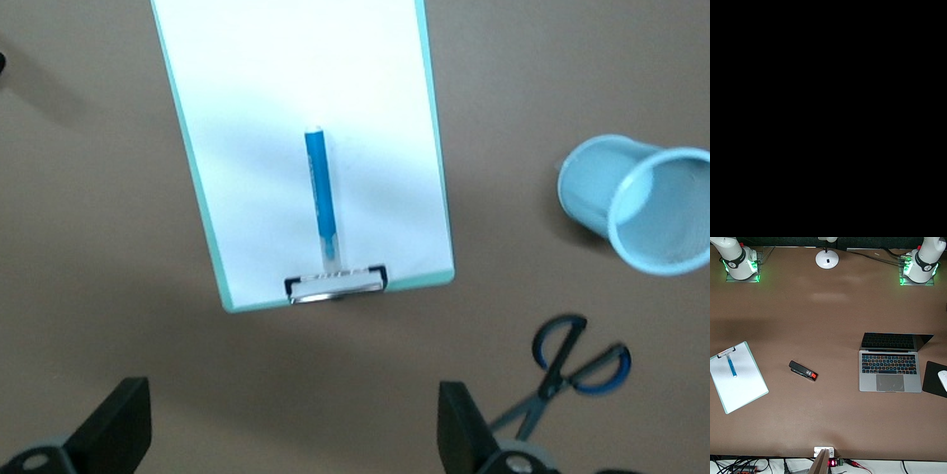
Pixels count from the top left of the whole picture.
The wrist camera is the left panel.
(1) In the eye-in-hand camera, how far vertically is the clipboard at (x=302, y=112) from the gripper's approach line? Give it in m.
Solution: up 0.117 m
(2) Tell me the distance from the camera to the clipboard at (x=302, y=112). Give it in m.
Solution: about 0.424 m
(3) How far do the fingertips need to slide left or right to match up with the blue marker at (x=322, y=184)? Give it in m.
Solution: right 0.006 m
